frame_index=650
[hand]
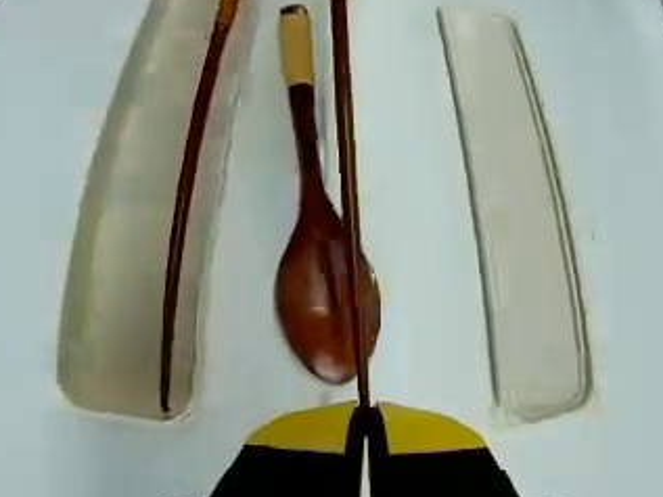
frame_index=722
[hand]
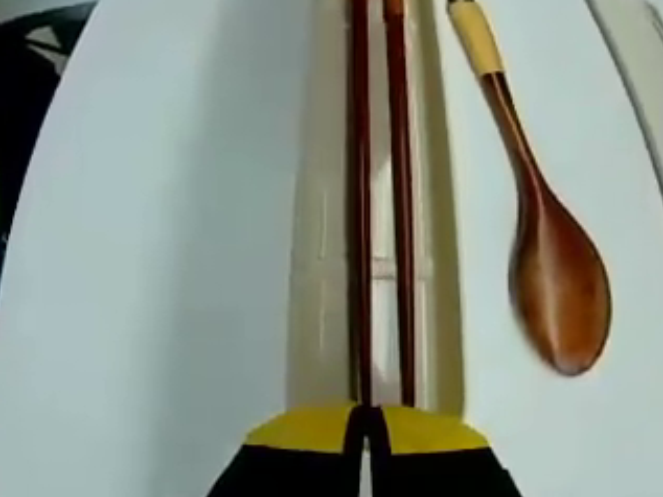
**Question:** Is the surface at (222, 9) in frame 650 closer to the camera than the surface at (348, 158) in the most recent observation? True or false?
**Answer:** false

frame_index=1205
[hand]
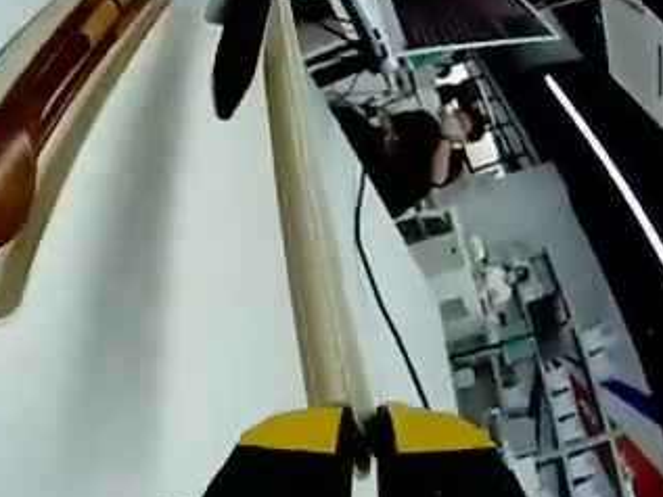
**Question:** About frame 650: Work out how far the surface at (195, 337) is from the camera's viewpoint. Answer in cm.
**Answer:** 15.8 centimeters

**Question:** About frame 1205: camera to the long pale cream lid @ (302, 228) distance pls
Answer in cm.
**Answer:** 13.9 centimeters

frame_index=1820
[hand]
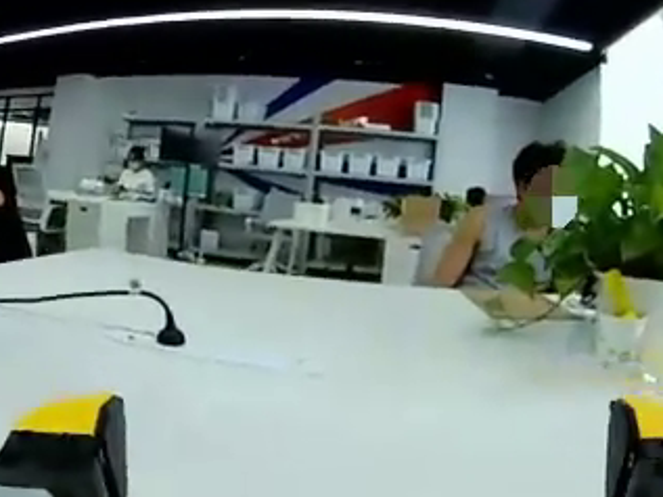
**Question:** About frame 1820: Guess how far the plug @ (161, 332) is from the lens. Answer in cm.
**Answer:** 52.5 centimeters

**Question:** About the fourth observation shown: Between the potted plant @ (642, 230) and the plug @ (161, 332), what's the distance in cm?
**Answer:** 64.9 centimeters

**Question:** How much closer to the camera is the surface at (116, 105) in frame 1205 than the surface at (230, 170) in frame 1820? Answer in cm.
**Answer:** 490.1 centimeters

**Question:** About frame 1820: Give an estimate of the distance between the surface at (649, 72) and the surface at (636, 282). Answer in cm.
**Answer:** 325.0 centimeters

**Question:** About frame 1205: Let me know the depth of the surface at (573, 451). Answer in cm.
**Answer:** 377.9 centimeters

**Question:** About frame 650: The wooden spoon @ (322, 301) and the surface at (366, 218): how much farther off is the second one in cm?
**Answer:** 2.5 centimeters

